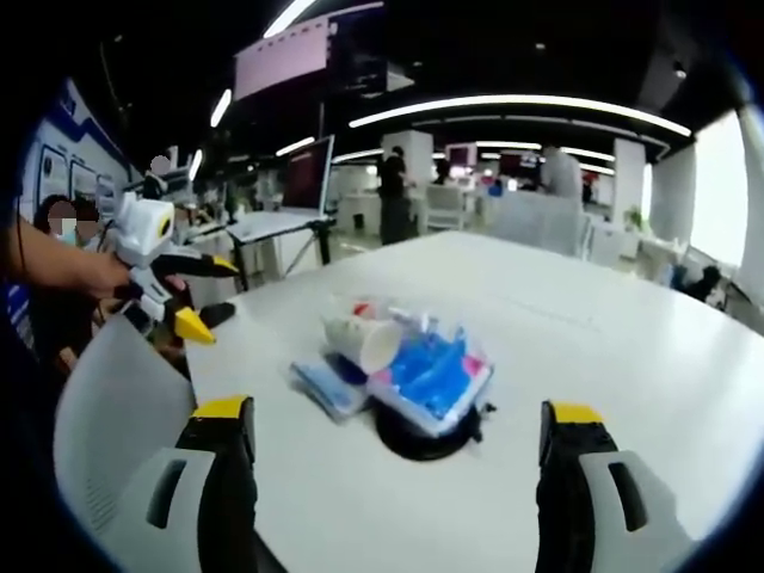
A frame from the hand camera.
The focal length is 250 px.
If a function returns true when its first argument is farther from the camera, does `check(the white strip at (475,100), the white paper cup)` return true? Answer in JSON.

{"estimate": "yes"}

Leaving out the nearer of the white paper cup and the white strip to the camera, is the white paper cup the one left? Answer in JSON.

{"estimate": "no"}

